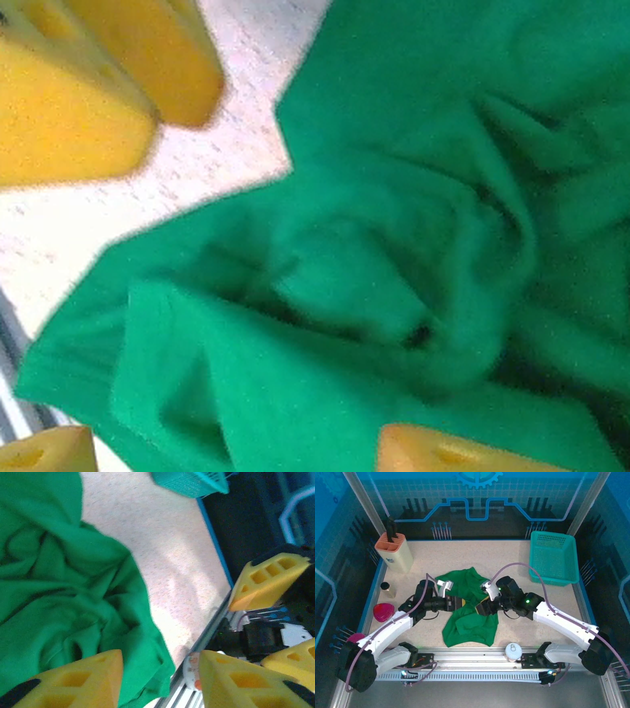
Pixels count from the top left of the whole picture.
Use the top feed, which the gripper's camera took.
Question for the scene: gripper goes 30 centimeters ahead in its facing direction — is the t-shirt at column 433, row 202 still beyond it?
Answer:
no
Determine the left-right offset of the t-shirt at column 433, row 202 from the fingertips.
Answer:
Roughly 74 millimeters right.
